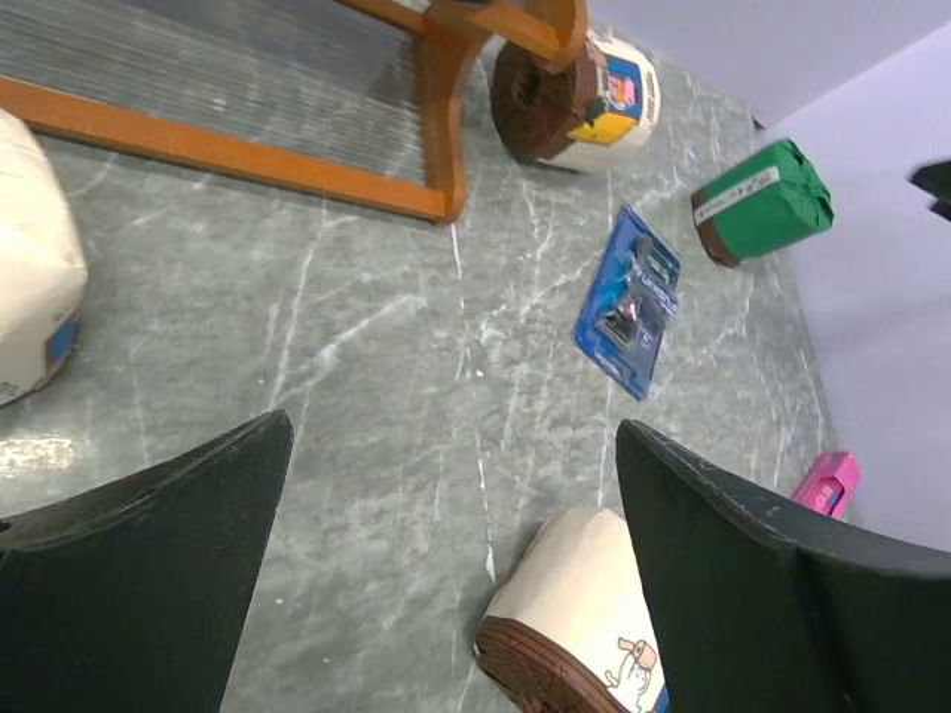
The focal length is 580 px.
Query: After rotating the picture a whole turn, is the cream-wrapped roll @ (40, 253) on the left or right of the blue packet @ (629, 308)?
Result: left
Query: If some code reports x(the blue packet @ (629, 308)) > x(the cream-wrapped roll) for this photo, which way across the image, left or right, does its x-axis run?
Result: right
Query: If this were one lens of a stereo pair, which would show the smaller disparity between left and right images: the blue packet @ (629, 308) or the cream-wrapped roll?
Result: the blue packet
Query: Suppose the lens is sharp at the distance of the blue packet @ (629, 308). Is the cream-wrapped roll blurry from being in front of the focus or behind the focus?
Result: in front of the focus
